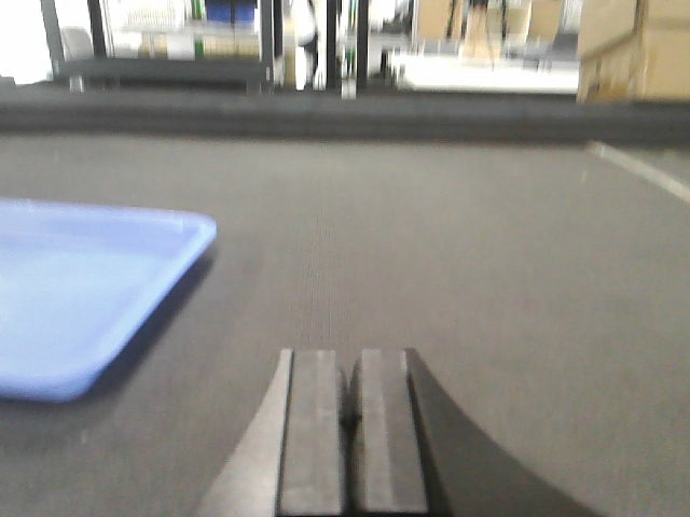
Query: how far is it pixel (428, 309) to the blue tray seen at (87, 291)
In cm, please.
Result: 27.6 cm
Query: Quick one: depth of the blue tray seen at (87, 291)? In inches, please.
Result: 17.1 in
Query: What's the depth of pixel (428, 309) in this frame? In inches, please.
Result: 16.7 in
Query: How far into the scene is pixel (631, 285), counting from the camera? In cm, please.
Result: 46.8 cm
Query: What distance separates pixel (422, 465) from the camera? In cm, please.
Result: 8.1 cm
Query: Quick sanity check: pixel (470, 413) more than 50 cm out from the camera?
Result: nope
